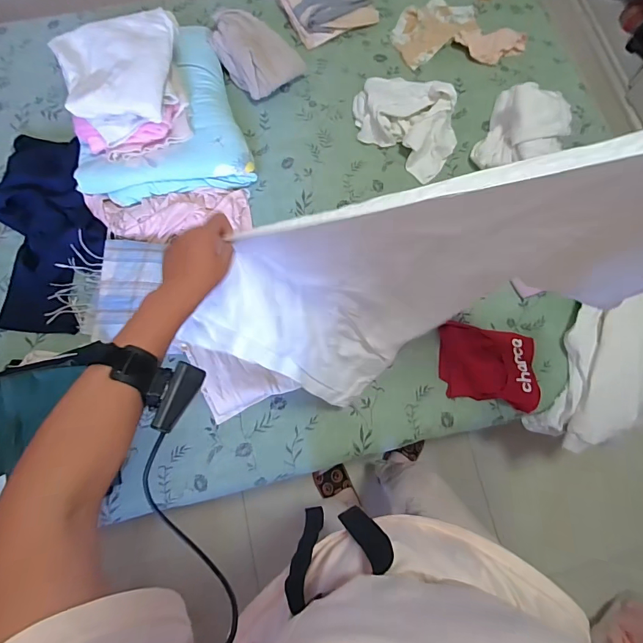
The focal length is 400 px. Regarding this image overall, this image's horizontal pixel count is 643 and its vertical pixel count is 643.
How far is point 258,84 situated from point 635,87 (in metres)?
1.50

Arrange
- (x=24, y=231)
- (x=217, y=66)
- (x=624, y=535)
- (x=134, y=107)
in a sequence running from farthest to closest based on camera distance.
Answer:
1. (x=624, y=535)
2. (x=217, y=66)
3. (x=24, y=231)
4. (x=134, y=107)

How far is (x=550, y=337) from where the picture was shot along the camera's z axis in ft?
3.28

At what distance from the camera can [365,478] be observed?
1354 mm

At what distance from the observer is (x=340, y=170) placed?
1110 mm

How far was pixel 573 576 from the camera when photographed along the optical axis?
5.683ft

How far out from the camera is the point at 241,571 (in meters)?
1.23

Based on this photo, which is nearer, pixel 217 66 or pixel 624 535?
pixel 217 66

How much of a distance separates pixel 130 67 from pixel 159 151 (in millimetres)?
185

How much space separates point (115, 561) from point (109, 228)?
83.5 cm

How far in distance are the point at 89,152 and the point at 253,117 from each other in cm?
44.5

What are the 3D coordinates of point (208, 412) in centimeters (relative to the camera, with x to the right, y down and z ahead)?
(-26.3, 21.1, 93.7)

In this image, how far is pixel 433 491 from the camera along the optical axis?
793 millimetres

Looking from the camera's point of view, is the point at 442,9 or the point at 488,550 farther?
the point at 442,9

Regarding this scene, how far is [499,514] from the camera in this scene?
4.261 feet

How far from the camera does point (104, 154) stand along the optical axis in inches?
40.11

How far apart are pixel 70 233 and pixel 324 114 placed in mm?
755

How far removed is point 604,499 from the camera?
5.532 feet

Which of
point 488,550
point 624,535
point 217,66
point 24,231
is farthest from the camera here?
point 624,535

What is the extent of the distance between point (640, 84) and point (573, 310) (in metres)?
1.20

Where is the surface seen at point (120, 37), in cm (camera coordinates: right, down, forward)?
(-47.9, -67.5, 95.6)

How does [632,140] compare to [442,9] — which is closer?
[632,140]

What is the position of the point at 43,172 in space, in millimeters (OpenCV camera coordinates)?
(-707, -378, 1022)
